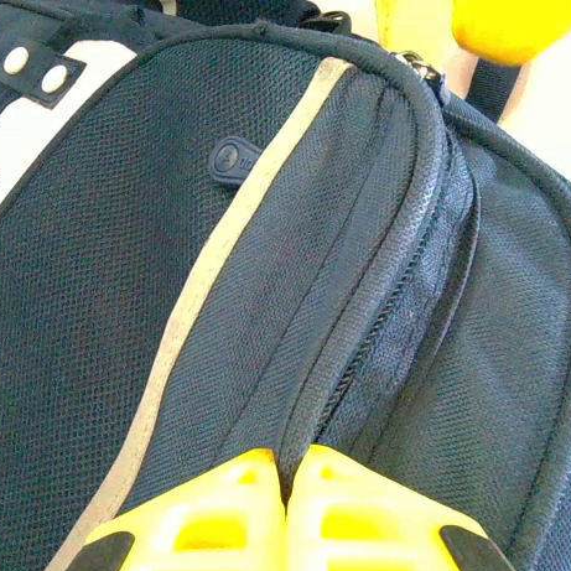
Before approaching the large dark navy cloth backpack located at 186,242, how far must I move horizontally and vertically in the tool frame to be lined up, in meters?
Left 0.028 meters, then up 0.026 meters
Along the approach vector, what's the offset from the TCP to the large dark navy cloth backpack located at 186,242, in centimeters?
6.1 centimeters
